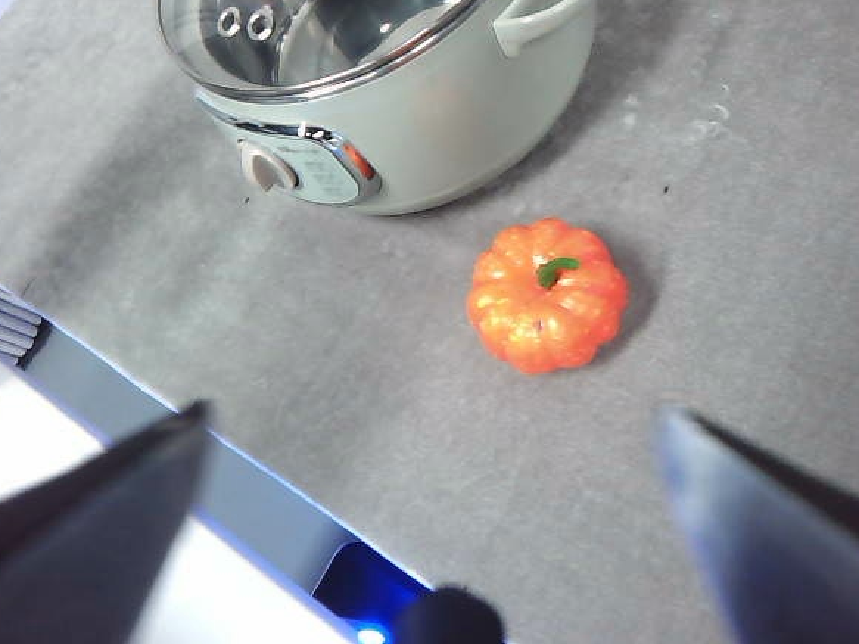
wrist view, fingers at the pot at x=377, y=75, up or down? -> up
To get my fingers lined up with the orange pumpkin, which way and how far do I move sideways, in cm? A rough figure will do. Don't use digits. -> six centimetres to the right
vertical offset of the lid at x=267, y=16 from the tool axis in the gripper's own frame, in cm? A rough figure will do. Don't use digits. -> eight centimetres up
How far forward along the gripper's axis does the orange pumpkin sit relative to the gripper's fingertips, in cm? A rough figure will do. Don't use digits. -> nineteen centimetres
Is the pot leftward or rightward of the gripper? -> left
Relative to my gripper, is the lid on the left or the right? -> left
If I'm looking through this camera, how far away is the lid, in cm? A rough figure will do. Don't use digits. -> forty-seven centimetres
